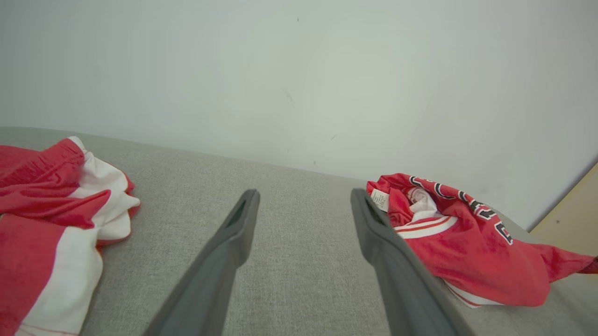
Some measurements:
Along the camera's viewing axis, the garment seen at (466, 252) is 0.213 m out.
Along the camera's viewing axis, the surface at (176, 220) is 0.212 m out.
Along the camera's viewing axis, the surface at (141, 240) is 0.184 m out.
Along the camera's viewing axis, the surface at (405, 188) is 0.326 m out.
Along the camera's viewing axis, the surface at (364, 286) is 0.206 m out.
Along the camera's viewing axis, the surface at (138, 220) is 0.200 m out.
